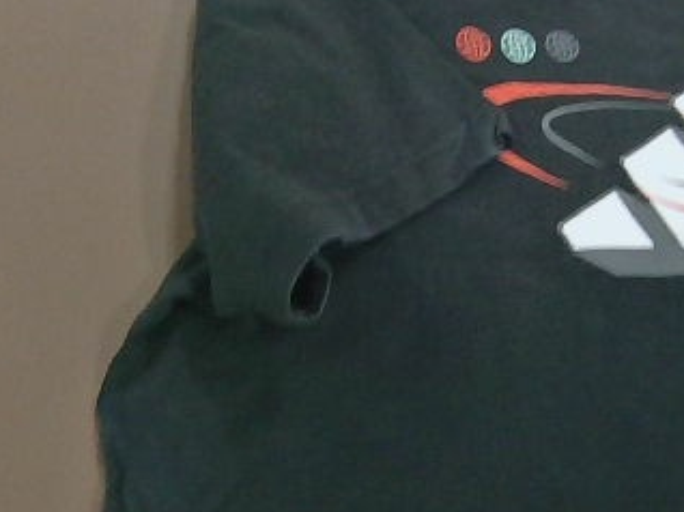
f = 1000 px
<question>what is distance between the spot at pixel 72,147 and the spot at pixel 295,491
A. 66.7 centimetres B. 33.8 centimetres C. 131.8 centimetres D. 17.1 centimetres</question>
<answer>D.</answer>
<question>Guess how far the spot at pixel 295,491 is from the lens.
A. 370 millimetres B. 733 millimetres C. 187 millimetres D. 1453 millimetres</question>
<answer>A.</answer>
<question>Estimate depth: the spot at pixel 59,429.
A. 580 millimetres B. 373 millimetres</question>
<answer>B.</answer>
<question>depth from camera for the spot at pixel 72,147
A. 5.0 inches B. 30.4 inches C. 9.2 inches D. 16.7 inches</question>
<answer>D.</answer>
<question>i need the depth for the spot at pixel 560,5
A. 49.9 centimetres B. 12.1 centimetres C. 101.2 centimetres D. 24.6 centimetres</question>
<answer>A.</answer>
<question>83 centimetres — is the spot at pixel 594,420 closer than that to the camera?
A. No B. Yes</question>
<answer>B.</answer>
